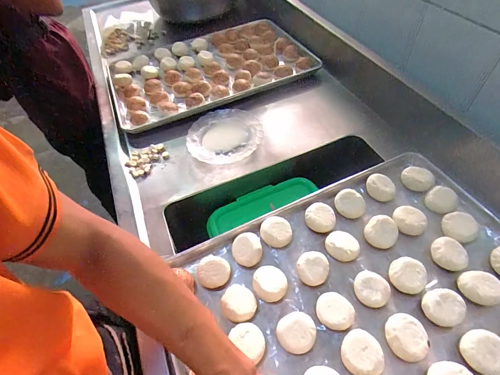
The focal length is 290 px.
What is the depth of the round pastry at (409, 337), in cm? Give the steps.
Endpoints: (407, 313), (408, 362)
Physical size ≈ 7.1 cm
Size in the image = sqrt((408 - 407)^2 + (362 - 313)^2) = 49 px
Distance from the camera = focal length * physical size / size in the image = 290 * 7.1 / 49 = 42.0 cm
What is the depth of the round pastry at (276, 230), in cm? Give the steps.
Endpoints: (259, 232), (292, 232)
Physical size ≈ 6.1 cm
Size in the image = 292 - 259 = 33 px
Distance from the camera = focal length * physical size / size in the image = 290 * 6.1 / 33 = 53.6 cm
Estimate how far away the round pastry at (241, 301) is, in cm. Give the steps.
Endpoints: (237, 283), (237, 323)
Physical size ≈ 6.4 cm
Size in the image = 323 - 283 = 40 px
Distance from the camera = focal length * physical size / size in the image = 290 * 6.4 / 40 = 46.4 cm
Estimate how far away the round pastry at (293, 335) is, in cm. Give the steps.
Endpoints: (296, 311), (296, 354)
Physical size ≈ 6.6 cm
Size in the image = 354 - 311 = 43 px
Distance from the camera = focal length * physical size / size in the image = 290 * 6.6 / 43 = 44.5 cm
